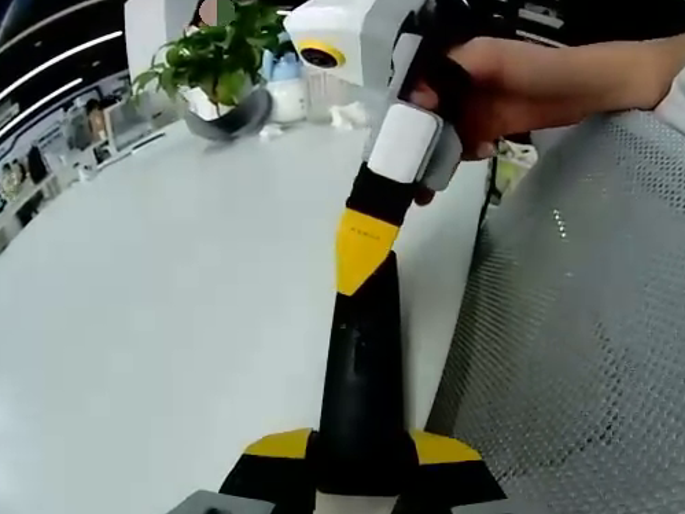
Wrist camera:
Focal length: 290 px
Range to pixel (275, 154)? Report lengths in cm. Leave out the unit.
40.7

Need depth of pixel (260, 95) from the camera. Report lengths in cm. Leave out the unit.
50.6

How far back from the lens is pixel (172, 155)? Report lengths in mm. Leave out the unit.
509

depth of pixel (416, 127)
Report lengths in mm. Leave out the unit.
101

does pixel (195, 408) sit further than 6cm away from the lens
yes

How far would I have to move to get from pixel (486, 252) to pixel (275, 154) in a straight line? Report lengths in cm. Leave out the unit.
32.6

